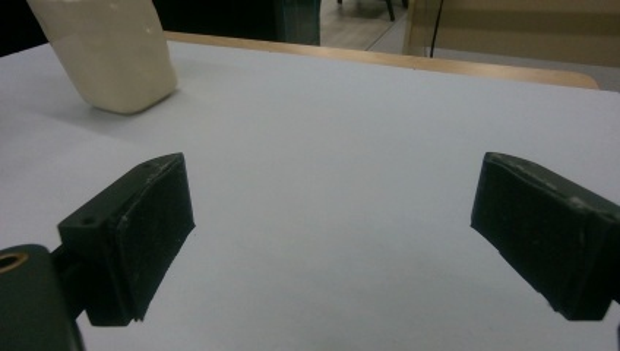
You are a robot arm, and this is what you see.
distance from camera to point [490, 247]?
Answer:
Approx. 0.181 m.
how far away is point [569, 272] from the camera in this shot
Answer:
Approx. 0.068 m.
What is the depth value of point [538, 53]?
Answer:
Approx. 1.317 m.
